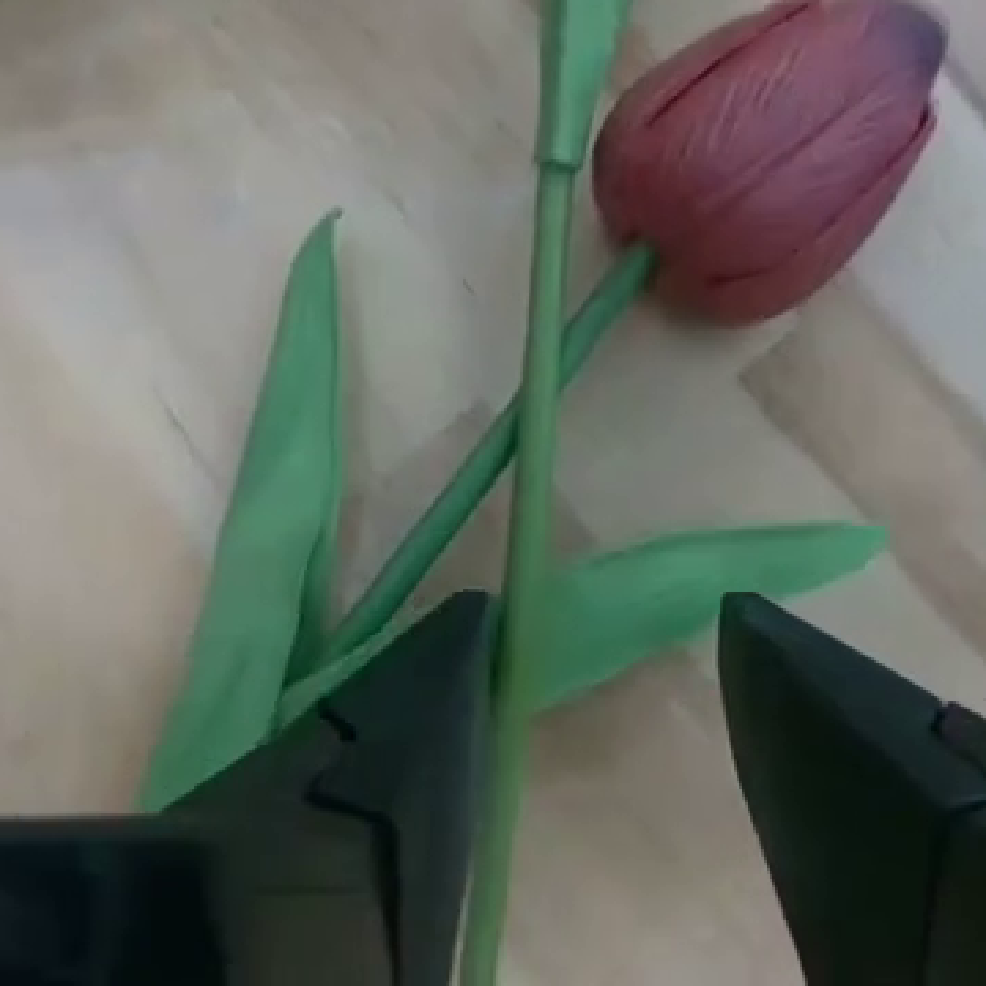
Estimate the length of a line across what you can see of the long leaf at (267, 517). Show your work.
Physical size ≈ 1.4 cm
Opposite edges: (229, 506), (329, 535)
Apparent size = √((329 - 229)² + (535 - 506)²) = 104 px
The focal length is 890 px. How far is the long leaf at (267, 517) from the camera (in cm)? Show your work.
Depth = focal length · physical size / apparent size = 890 · 1.4 / 104 = 12.0 cm
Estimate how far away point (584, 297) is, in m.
0.127
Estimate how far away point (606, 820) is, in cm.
12.1
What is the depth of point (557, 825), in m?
0.121
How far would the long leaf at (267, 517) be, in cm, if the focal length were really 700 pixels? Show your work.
Depth = focal length · physical size / apparent size = 700 · 1.4 / 104 = 9.4 cm
